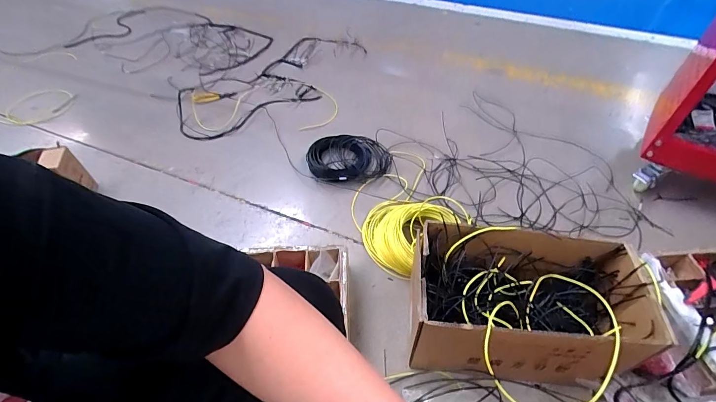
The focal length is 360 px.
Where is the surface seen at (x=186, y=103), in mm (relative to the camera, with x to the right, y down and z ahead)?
(-653, -371, 1359)

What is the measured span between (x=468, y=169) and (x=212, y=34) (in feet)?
4.35

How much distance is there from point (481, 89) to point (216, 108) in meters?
1.05

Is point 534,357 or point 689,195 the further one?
point 689,195

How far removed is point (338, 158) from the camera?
1.15 metres

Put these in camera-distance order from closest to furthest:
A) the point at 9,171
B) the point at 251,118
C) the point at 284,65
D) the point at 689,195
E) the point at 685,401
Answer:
the point at 9,171, the point at 685,401, the point at 689,195, the point at 251,118, the point at 284,65

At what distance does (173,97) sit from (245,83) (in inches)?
11.36

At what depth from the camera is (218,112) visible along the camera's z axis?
1.37 meters

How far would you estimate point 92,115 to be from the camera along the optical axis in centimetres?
148.2

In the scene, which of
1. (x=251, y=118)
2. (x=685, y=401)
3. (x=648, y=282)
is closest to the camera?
(x=648, y=282)

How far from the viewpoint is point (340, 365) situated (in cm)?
27.6

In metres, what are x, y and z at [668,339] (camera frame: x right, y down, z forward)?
(0.481, 0.215, 0.552)

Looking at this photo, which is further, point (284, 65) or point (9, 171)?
point (284, 65)

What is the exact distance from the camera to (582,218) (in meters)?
1.01

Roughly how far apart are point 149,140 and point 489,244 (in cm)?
131.3

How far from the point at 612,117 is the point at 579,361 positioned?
111.8 cm

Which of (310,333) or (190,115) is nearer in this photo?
(310,333)

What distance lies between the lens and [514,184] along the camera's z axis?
109.5 centimetres

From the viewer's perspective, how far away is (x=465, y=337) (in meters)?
0.60

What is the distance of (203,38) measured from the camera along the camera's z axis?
159.2 cm

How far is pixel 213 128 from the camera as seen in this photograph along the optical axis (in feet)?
4.10

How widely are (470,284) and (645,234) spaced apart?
2.147 feet

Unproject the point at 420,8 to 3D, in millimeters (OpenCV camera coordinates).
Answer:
(344, -1061, 1966)
